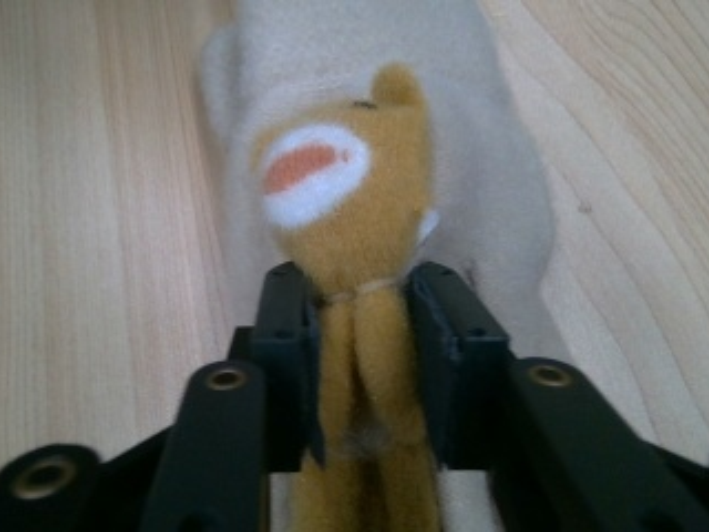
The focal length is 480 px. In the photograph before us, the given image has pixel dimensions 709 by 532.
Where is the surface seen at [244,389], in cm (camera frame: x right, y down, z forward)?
(-1.5, 1.7, 6.4)

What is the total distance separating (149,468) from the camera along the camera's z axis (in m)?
0.063

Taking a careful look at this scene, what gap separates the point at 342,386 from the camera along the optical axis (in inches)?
3.41

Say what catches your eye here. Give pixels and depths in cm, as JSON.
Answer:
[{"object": "plush", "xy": [335, 189], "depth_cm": 9.0}]

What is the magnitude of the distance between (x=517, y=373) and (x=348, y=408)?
0.102 ft

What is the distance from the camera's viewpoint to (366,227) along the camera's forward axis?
0.089m

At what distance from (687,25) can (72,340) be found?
0.785ft

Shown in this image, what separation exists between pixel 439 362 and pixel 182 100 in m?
0.143

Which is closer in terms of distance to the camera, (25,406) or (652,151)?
(25,406)

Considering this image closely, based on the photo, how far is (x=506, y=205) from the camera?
0.135 meters

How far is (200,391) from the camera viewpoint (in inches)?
2.48

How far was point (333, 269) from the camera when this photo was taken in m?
0.090

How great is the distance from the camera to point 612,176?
165 mm

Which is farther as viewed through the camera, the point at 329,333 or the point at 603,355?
the point at 603,355

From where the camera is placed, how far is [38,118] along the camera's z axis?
169 mm

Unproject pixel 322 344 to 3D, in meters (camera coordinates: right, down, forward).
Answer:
(-0.006, 0.014, 0.089)

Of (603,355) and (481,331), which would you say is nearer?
(481,331)

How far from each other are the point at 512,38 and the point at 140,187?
14.4 centimetres
